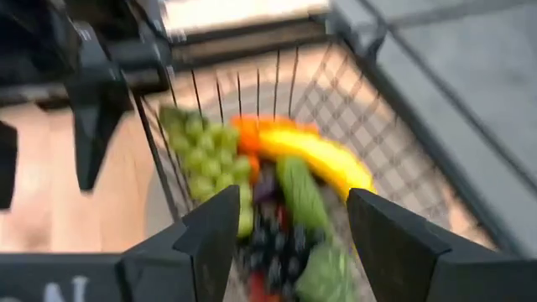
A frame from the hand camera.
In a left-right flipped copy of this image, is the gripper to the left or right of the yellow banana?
Right.
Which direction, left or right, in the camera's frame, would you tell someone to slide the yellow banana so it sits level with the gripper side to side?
Left.
